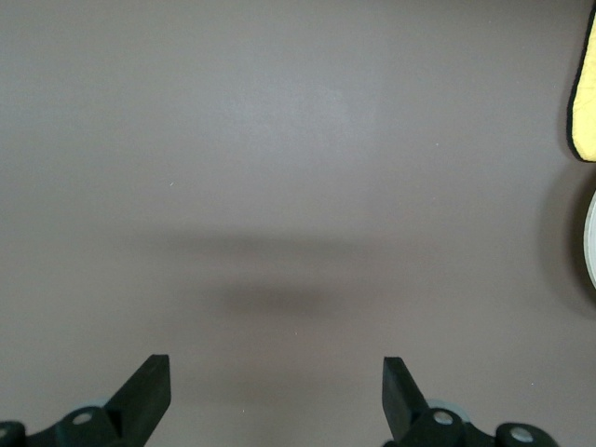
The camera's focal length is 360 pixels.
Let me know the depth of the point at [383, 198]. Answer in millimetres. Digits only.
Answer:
509
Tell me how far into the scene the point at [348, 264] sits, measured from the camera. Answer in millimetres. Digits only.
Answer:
520
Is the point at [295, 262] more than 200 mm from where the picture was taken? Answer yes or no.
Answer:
Yes.
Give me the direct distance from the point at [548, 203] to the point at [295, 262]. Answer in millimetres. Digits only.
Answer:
377
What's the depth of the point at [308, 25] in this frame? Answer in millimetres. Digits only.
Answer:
468
